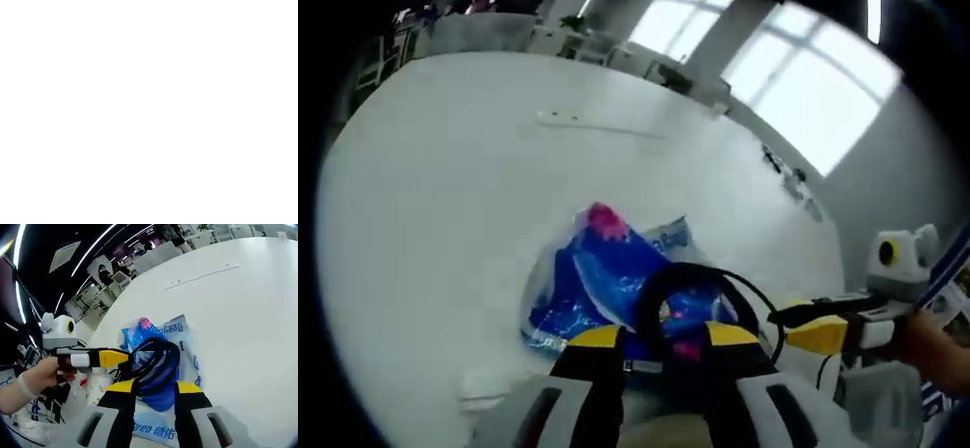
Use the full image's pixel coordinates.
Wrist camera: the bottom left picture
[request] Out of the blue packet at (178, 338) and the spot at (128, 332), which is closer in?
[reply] blue packet at (178, 338)
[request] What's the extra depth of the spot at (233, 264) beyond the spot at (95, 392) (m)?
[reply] 0.090
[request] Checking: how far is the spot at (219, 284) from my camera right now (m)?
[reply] 0.233
